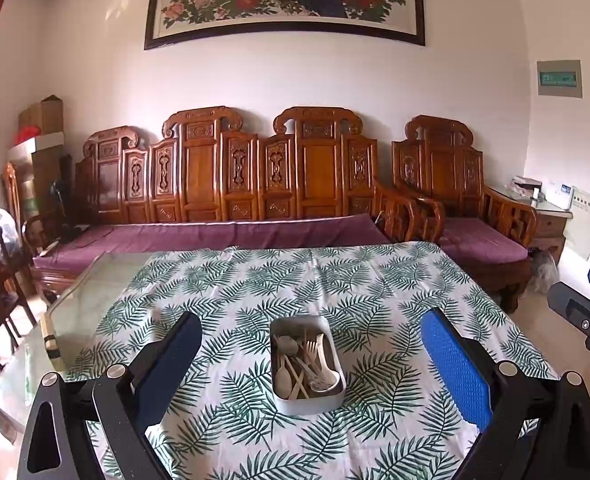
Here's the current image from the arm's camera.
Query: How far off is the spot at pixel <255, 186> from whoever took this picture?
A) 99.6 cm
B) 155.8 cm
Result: B)
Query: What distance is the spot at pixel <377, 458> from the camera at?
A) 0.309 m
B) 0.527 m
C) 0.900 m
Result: A)
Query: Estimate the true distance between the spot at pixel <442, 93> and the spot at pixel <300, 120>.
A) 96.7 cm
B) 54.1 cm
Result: A)
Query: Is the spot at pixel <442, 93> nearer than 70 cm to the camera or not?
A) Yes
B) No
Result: B)
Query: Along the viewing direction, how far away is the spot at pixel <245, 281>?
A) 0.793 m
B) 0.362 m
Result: A)
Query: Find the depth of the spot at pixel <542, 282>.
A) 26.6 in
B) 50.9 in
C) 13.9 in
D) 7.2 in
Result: B)
